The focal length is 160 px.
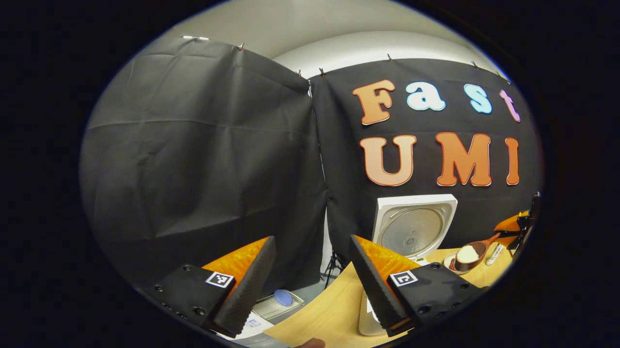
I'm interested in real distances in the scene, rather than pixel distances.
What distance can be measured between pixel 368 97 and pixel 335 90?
0.264 metres

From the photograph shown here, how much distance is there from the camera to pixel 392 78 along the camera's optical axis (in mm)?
680

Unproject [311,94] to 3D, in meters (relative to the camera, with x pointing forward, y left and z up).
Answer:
(1.060, -0.016, 0.708)

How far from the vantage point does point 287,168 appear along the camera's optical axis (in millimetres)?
771

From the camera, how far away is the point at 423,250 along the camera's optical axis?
0.323m

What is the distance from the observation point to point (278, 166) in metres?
0.714

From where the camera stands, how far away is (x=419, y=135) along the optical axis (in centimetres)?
63.6

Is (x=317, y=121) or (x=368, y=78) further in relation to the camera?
(x=317, y=121)

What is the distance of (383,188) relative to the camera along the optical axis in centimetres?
82.4

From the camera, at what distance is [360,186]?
953 millimetres

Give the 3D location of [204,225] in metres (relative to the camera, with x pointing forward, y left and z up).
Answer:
(0.386, 0.333, -0.188)

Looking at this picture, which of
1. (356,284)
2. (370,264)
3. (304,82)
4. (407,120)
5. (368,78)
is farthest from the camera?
(304,82)

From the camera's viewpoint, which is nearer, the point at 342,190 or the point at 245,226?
the point at 245,226

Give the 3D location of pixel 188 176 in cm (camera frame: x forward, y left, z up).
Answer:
(36.0, 36.2, -0.8)

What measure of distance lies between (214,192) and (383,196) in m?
0.843

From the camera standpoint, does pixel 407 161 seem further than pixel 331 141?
No

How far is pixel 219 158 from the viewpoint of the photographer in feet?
1.512

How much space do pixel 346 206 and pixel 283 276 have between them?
67.1 centimetres

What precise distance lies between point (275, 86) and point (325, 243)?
4.265 feet

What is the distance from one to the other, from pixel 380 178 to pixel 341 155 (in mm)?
311

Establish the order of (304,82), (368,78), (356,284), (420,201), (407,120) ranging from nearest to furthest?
(420,201) → (356,284) → (407,120) → (368,78) → (304,82)

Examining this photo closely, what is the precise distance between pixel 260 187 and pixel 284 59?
160.1cm

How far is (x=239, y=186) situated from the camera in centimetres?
52.0
